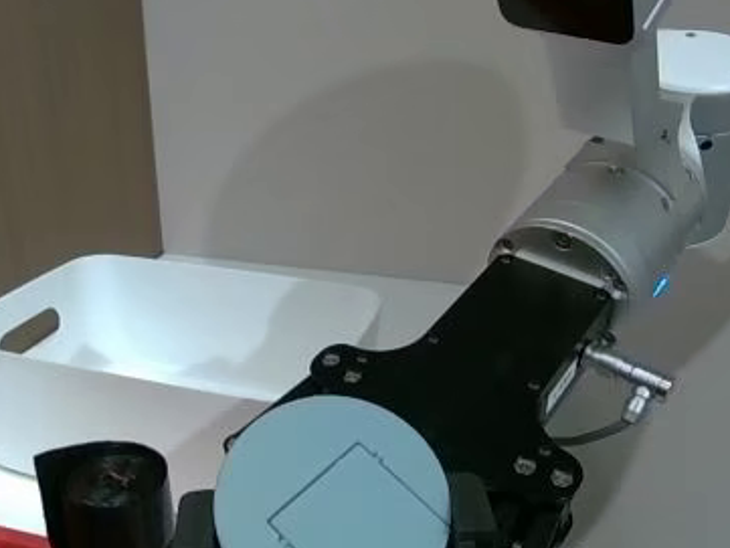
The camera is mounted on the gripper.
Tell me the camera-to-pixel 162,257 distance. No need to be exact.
105 cm
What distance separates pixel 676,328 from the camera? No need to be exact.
96 cm
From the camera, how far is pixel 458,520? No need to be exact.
17 cm
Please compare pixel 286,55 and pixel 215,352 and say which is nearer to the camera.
Pixel 215,352
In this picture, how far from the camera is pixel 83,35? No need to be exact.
84 cm
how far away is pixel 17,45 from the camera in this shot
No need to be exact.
73 cm
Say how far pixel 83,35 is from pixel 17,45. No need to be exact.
12 cm
